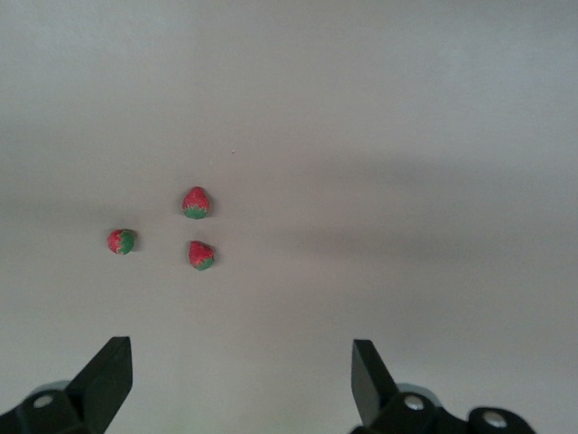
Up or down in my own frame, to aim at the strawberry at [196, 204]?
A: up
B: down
A
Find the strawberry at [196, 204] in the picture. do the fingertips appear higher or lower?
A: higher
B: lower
B
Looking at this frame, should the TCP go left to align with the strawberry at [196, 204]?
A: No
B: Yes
B
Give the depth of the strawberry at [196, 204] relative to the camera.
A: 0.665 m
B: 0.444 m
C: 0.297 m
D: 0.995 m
B
